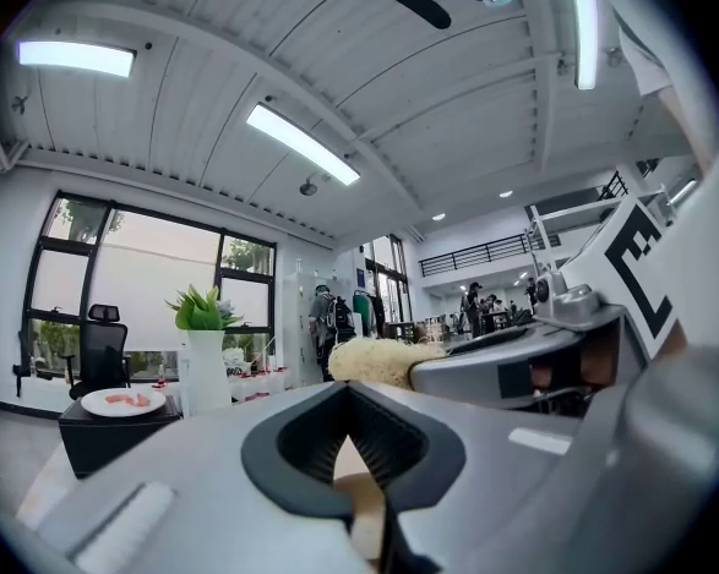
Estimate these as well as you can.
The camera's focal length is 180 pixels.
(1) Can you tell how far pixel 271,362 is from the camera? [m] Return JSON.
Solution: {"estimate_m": 2.381}
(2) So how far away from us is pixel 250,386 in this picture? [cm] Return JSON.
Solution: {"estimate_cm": 188.2}
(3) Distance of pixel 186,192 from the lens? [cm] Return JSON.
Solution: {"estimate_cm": 166.1}
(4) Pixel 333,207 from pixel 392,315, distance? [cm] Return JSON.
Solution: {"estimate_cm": 331.1}
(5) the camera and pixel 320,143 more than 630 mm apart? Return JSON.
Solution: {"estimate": true}
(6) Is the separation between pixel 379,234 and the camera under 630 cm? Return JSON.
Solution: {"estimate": true}
